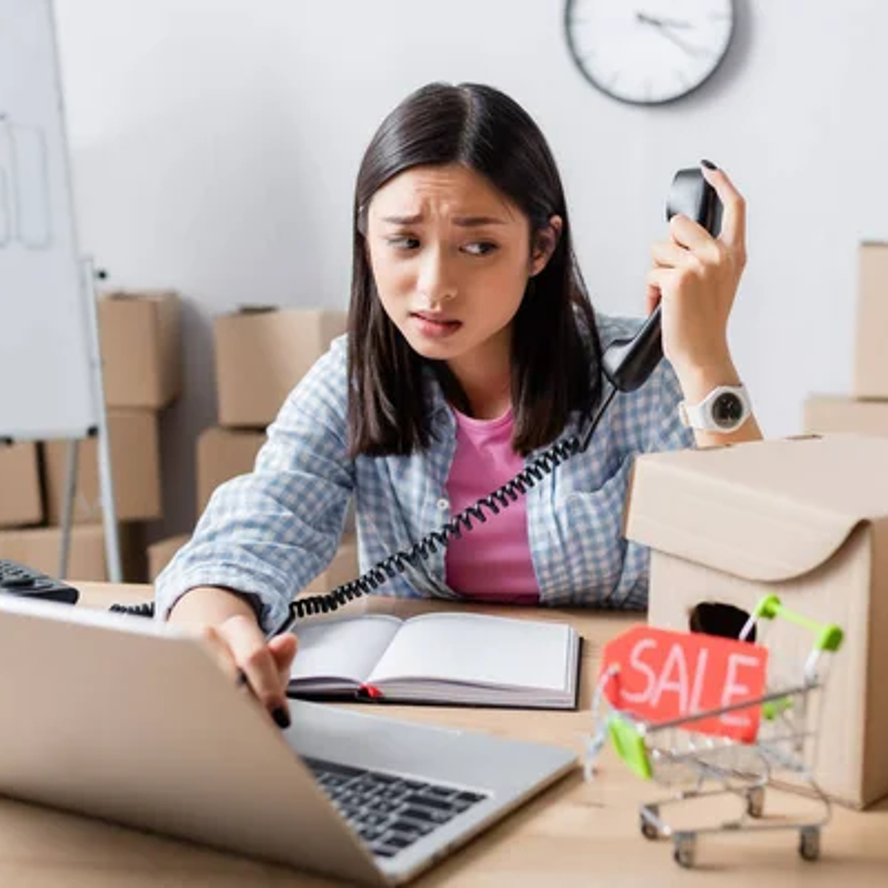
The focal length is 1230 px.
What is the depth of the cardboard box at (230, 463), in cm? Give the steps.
Edges: (201, 432), (201, 513)
Physical size ≈ 18.5 cm
Size in the image = 513 - 432 = 81 px
Distance from the camera = focal length · physical size / size in the image = 1230 · 18.5 / 81 = 280.9 cm
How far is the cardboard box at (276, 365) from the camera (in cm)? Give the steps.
Edges: (212, 329), (344, 329)
Physical size ≈ 30.2 cm
Size in the image = 344 - 212 = 132 px
Distance from the camera = focal length · physical size / size in the image = 1230 · 30.2 / 132 = 281.4 cm
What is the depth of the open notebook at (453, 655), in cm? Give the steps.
Edges: (297, 652), (581, 664)
Physical size ≈ 22.5 cm
Size in the image = √((581 - 297)² + (664 - 652)²) = 284 px
Distance from the camera = focal length · physical size / size in the image = 1230 · 22.5 / 284 = 97.4 cm
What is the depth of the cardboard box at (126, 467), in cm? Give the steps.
Edges: (43, 467), (161, 467)
Physical size ≈ 28.2 cm
Size in the image = 161 - 43 = 118 px
Distance from the camera = focal length · physical size / size in the image = 1230 · 28.2 / 118 = 293.9 cm
